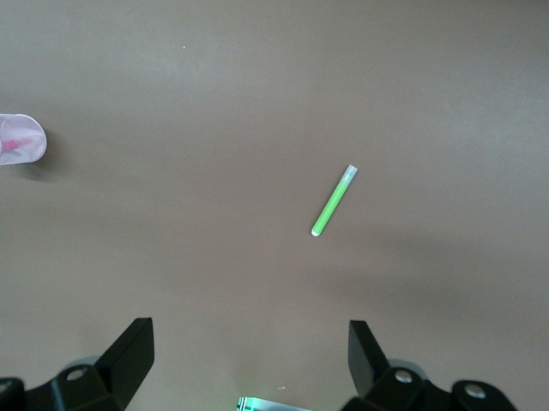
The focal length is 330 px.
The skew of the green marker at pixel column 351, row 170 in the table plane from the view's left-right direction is 62°.
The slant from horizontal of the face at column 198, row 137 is 0°.
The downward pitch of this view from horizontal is 77°.
